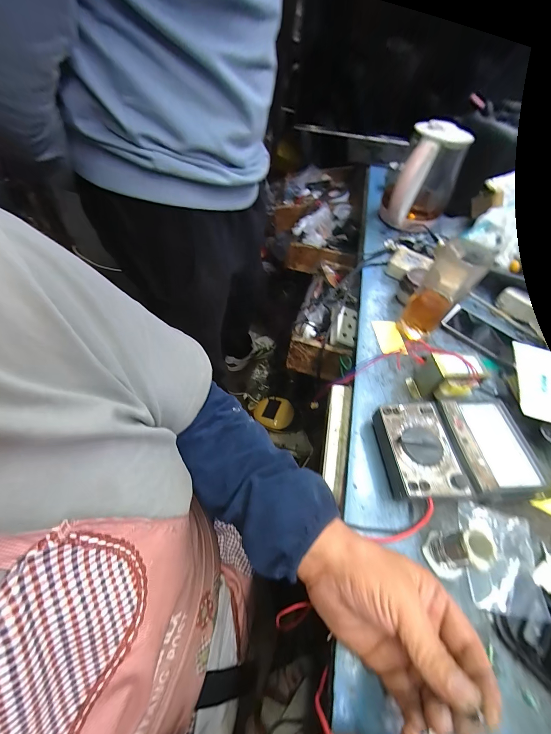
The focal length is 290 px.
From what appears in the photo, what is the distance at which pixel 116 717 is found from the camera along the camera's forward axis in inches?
7.68

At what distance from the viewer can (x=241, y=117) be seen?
1.224 feet

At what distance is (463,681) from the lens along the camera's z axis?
0.187 meters

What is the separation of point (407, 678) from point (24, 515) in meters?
0.292

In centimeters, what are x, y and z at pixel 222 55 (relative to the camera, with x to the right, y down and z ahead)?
(-5.6, -32.5, 30.0)

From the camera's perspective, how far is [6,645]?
13.4 cm

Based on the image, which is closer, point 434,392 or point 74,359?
point 74,359

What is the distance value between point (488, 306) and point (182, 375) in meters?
0.579

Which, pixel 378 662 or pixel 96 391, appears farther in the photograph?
pixel 378 662

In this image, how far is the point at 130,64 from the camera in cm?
28.3

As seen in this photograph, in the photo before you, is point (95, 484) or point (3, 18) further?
point (3, 18)

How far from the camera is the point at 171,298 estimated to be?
551 mm

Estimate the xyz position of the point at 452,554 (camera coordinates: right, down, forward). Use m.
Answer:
(0.171, 0.181, 0.278)

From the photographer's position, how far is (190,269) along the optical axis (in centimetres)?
51.2

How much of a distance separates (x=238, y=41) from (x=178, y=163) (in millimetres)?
138

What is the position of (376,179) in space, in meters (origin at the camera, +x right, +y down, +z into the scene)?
(0.321, -0.598, 0.920)

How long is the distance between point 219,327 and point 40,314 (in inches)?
19.36

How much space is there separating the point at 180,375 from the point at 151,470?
0.086 metres

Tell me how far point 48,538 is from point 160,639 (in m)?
0.142

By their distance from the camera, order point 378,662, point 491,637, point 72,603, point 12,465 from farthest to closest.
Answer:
point 491,637
point 378,662
point 72,603
point 12,465

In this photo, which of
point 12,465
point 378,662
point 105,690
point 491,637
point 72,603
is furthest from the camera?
point 491,637

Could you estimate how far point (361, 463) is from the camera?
0.352 m

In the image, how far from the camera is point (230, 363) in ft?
4.481
